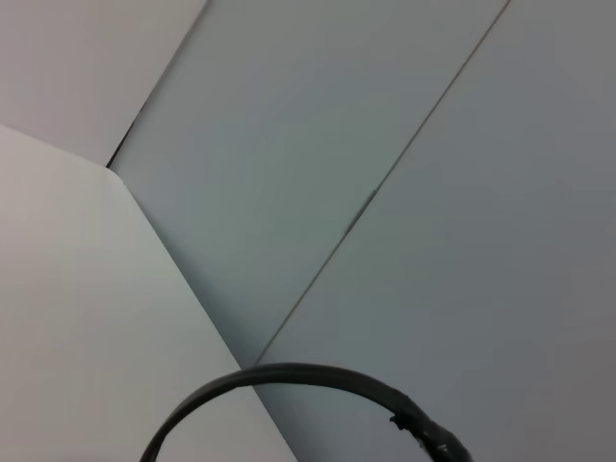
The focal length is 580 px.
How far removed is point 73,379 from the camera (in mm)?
385

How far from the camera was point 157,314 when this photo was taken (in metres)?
0.527

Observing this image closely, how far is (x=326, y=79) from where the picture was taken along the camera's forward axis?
0.582 m

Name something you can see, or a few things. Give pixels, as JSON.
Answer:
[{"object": "handle", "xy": [290, 378]}]

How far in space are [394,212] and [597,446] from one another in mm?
229

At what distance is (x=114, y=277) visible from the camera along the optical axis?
1.761ft

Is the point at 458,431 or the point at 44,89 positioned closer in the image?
the point at 458,431

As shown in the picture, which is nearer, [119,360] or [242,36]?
[119,360]

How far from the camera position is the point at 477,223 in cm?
43.8

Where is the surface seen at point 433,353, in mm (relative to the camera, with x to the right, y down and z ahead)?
(89, 90, 434)

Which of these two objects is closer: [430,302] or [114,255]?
[430,302]

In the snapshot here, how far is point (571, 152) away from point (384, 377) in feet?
0.705

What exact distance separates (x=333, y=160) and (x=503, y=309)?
0.729ft

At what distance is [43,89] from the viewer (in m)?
0.695

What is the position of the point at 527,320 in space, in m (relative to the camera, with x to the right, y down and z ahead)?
(0.143, 0.059, 0.393)

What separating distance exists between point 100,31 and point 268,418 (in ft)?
1.607

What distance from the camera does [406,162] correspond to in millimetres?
498

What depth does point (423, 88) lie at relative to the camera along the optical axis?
19.86 inches
